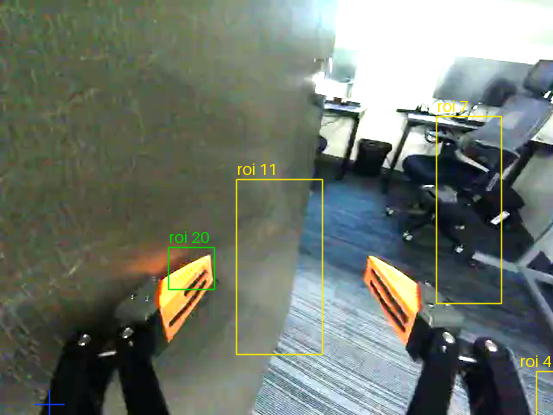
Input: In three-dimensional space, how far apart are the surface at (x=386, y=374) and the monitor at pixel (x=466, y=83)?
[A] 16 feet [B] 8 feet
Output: B
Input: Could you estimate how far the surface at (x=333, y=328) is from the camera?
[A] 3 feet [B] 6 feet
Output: A
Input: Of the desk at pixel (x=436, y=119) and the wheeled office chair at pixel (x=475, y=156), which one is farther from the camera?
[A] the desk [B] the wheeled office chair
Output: A
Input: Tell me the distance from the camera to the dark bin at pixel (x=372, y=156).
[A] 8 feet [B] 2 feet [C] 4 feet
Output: A
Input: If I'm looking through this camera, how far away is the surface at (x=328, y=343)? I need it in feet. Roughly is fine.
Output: 3 feet
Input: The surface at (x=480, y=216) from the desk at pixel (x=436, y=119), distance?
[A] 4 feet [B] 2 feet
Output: A
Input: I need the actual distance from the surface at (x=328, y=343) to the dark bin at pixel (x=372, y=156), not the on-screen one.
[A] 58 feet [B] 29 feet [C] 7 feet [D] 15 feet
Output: C
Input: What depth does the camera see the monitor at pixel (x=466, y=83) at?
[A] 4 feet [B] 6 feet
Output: B
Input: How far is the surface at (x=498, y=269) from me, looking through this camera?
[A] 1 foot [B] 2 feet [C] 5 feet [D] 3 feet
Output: C
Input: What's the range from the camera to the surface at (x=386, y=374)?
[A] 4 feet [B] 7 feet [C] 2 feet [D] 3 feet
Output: D
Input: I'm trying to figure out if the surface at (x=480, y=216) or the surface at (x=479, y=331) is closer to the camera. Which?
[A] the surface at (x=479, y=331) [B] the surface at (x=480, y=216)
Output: A
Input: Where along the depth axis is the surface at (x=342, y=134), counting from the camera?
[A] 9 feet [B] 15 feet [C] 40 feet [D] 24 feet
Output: A
